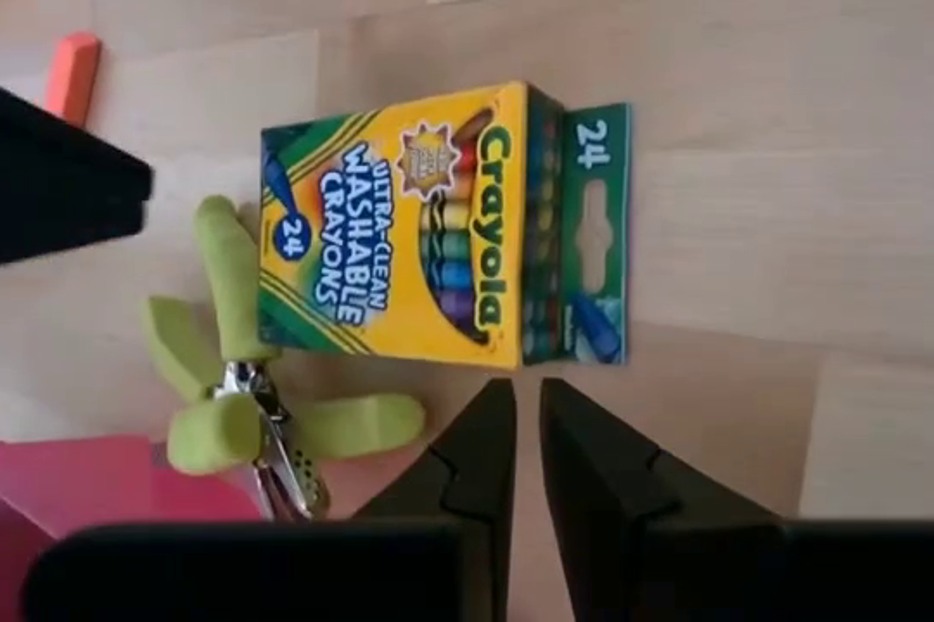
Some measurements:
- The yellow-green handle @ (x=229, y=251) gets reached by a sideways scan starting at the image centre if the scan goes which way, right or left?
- left
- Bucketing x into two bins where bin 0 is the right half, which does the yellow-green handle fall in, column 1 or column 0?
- column 1
